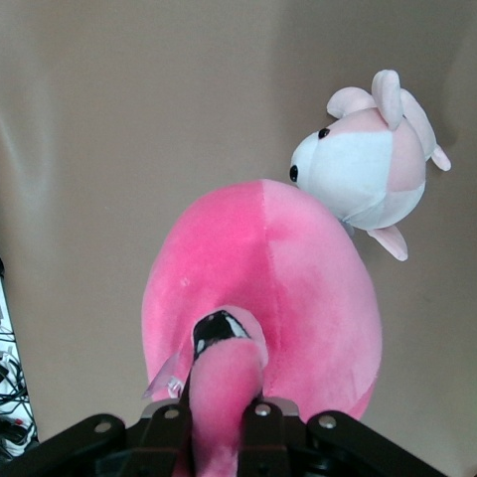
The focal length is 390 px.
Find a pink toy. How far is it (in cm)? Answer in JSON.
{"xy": [256, 250], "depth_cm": 16.0}
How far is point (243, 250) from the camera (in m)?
0.160
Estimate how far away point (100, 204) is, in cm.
54.7
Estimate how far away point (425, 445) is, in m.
0.688
